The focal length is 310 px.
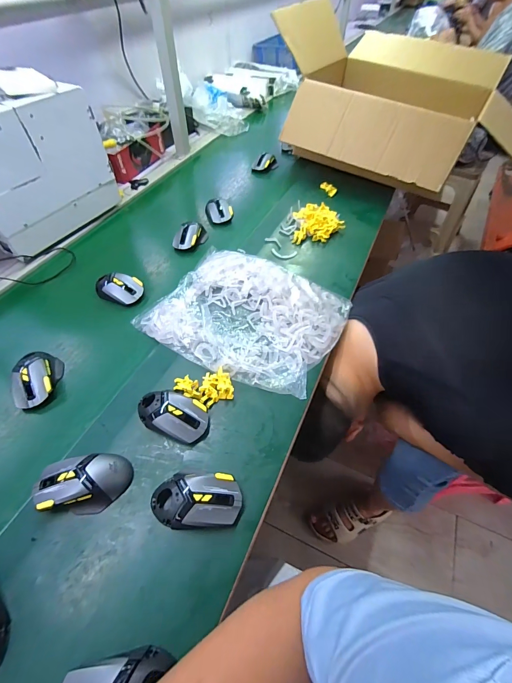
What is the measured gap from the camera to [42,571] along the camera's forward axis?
0.394 metres

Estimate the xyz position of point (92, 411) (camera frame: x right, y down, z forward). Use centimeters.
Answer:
(-27.4, 11.7, 52.1)

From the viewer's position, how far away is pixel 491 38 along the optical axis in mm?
1262

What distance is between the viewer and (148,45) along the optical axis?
99.8 cm

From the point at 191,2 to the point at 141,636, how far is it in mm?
1906

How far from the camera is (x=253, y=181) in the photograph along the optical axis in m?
1.003

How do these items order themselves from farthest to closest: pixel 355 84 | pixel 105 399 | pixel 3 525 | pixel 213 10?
pixel 213 10 > pixel 355 84 > pixel 105 399 > pixel 3 525

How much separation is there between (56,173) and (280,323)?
60.2 cm

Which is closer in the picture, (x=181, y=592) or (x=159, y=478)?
(x=181, y=592)

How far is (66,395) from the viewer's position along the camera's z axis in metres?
0.540

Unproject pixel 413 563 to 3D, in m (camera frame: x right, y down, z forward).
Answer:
(0.478, 0.674, 0.944)

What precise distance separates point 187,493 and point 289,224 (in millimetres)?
683

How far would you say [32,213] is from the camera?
0.685 meters

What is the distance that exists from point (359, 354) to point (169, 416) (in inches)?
14.25

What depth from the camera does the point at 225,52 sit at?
1.503 meters

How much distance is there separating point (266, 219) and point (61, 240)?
1.704 feet

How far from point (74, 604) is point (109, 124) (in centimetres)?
116.3

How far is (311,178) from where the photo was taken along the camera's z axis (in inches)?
38.59

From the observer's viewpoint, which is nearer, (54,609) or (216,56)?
(54,609)

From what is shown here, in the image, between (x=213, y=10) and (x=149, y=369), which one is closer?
(x=149, y=369)

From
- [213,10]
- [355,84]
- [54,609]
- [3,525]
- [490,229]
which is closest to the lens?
[54,609]

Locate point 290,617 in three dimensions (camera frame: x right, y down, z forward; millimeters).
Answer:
(33, 262, 295)

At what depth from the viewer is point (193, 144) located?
3.640 ft
